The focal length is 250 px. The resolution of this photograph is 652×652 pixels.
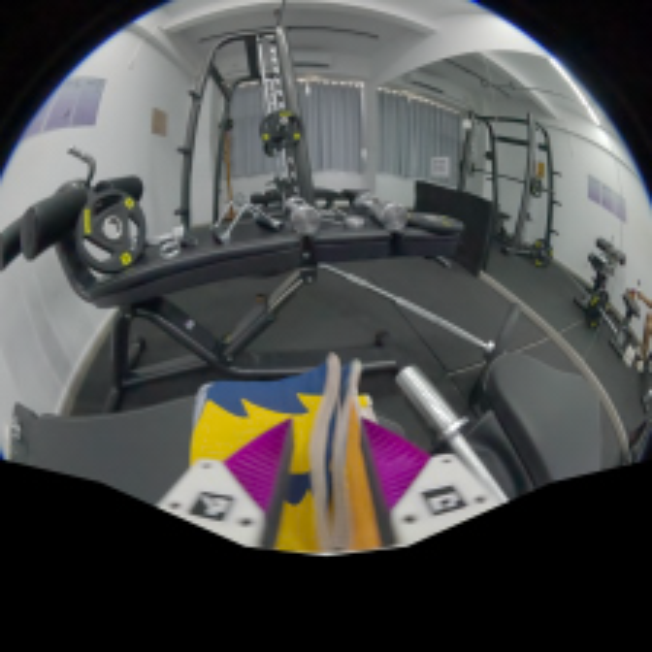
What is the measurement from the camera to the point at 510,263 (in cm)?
238.6

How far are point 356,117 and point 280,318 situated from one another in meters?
4.17

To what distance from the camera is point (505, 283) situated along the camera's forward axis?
1.88 m

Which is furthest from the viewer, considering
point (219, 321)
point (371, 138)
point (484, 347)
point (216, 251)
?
point (371, 138)

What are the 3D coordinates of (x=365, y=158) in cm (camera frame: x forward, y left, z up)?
(378.1, -69.1, 295.0)

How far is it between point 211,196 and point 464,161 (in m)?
4.22

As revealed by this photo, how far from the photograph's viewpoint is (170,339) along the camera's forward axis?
4.039 ft

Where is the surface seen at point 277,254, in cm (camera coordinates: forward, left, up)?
(58.7, 11.5, 16.8)

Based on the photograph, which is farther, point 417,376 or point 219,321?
point 219,321

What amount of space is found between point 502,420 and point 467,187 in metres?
5.36

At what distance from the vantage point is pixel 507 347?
1.22 m

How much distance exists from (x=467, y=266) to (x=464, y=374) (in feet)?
4.78

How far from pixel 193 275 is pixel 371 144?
4.51 m

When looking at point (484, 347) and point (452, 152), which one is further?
point (452, 152)

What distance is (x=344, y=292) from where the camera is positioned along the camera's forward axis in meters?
1.64

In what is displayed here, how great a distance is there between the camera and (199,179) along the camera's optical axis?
3.05 metres

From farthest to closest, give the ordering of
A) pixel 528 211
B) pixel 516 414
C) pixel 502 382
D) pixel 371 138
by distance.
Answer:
pixel 371 138 > pixel 528 211 > pixel 502 382 > pixel 516 414

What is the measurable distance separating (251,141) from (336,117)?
1.50 m

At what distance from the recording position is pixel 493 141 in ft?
9.82

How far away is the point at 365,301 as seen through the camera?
5.064 ft

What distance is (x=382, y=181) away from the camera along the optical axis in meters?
4.18

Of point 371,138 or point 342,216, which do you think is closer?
point 342,216

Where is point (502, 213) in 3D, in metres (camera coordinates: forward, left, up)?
(3.167, -2.928, 1.851)
